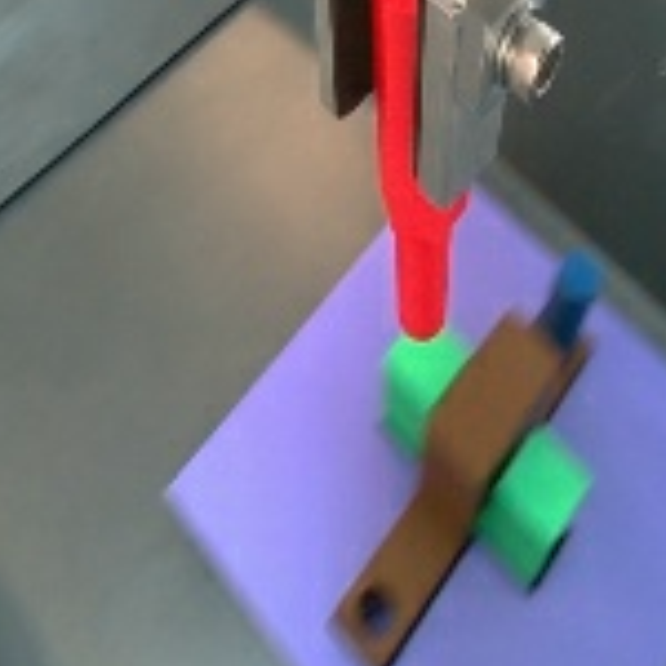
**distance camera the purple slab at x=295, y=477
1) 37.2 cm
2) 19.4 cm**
1

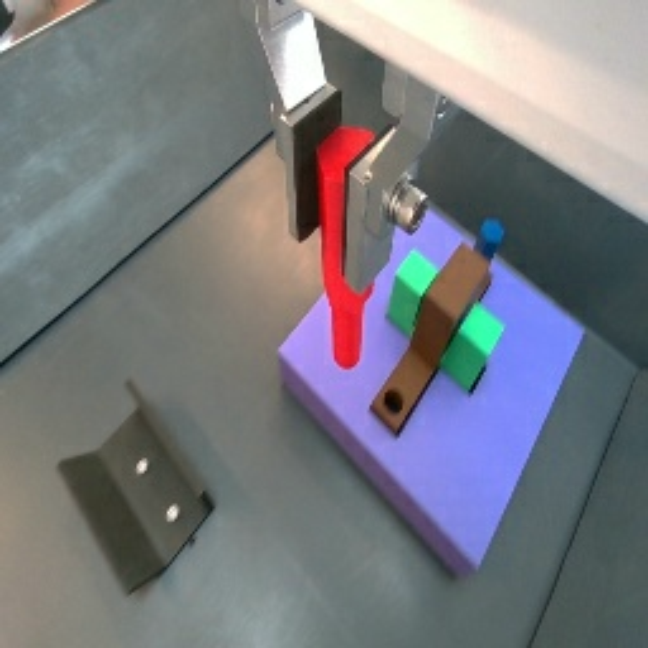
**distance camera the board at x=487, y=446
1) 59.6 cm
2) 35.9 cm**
2

